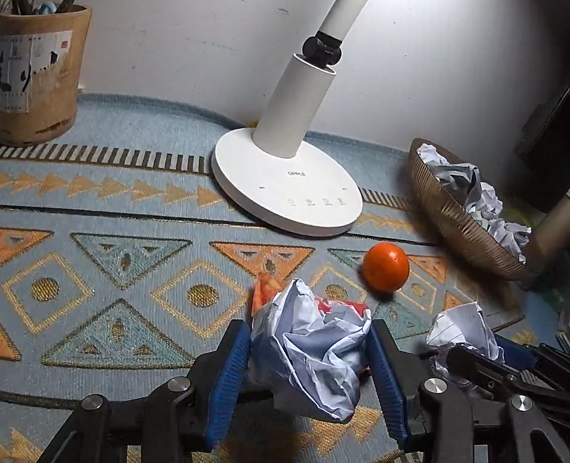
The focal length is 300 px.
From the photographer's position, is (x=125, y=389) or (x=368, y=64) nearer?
(x=125, y=389)

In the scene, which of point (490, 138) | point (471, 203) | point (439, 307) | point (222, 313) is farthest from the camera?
point (490, 138)

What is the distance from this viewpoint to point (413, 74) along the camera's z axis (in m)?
0.351

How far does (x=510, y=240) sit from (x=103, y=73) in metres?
0.494

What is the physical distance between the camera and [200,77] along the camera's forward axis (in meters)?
0.298

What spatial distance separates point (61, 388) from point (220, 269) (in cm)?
12.7

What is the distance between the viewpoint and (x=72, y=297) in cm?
13.9

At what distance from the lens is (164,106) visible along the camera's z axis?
307mm

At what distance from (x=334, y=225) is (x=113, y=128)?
24.0cm

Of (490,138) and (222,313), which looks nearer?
(222,313)

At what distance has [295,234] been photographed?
255 millimetres

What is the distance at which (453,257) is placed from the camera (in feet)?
1.144

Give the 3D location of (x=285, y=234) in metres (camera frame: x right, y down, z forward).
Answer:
(0.000, 0.003, 0.250)

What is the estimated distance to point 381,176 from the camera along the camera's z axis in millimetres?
428

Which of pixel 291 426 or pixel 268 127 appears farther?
pixel 268 127

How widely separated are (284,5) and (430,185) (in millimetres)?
257

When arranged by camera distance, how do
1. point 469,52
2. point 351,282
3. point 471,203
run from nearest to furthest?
1. point 351,282
2. point 471,203
3. point 469,52

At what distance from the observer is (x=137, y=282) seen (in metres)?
0.166

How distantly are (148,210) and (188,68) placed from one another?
17.9cm

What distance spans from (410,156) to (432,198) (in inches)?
2.90

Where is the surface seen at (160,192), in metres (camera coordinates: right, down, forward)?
(-0.100, -0.032, 0.226)

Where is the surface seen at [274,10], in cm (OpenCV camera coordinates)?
(-1.5, -23.6, 26.0)

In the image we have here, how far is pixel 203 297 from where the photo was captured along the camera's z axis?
178 mm
